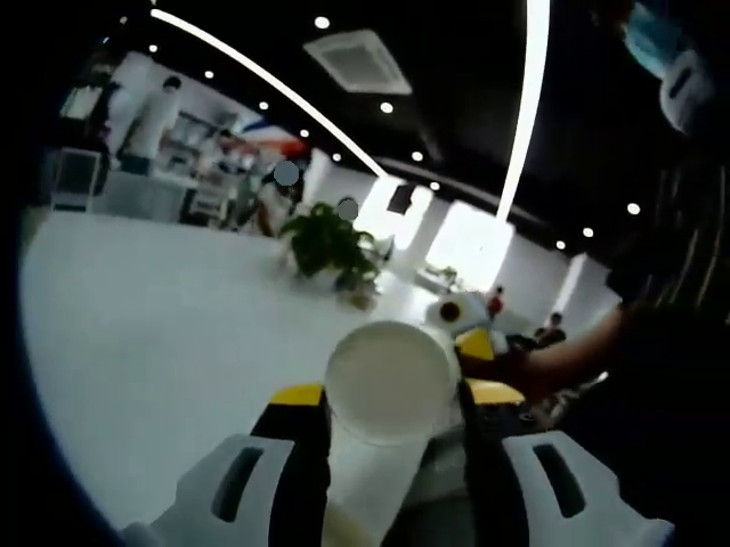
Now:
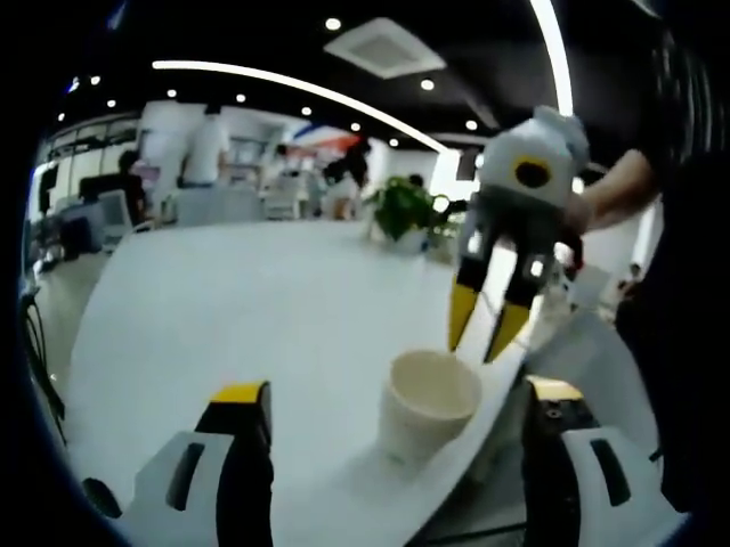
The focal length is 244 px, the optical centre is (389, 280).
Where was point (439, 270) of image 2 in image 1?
[349, 318]
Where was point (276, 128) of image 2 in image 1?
[229, 115]
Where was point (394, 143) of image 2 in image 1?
[337, 157]
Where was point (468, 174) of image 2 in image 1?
[400, 208]
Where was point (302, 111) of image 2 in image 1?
[260, 104]
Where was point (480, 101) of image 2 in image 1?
[433, 136]
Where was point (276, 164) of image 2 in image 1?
[216, 154]
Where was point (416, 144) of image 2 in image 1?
[358, 163]
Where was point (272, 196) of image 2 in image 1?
[204, 189]
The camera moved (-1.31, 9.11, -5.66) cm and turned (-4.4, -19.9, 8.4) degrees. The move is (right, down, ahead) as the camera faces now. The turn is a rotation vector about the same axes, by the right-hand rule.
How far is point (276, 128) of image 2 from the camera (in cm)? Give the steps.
Same point in image 1: (229, 115)
Lens distortion: too large to triangulate
Depth by eye ~ 398.4 cm
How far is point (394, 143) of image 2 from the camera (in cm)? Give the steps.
Same point in image 1: (337, 157)
Lens distortion: too large to triangulate
Depth by eye ~ 579.9 cm
